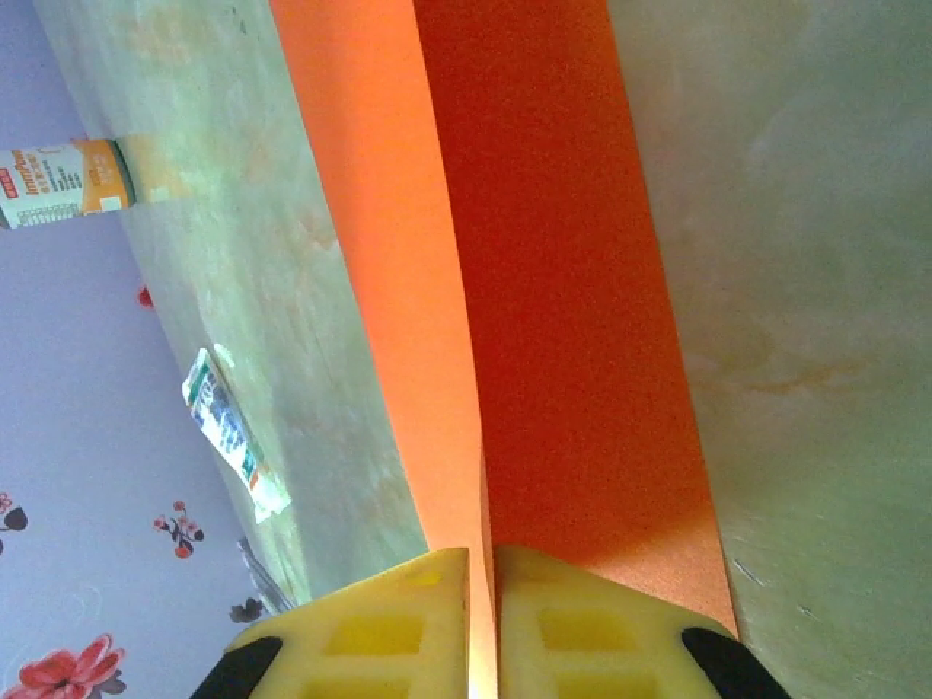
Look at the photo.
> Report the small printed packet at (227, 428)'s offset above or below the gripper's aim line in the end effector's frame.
Down by 151mm
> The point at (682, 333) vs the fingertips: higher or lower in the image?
Higher
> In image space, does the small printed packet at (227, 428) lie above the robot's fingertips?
Yes
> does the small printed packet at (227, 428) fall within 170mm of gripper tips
No
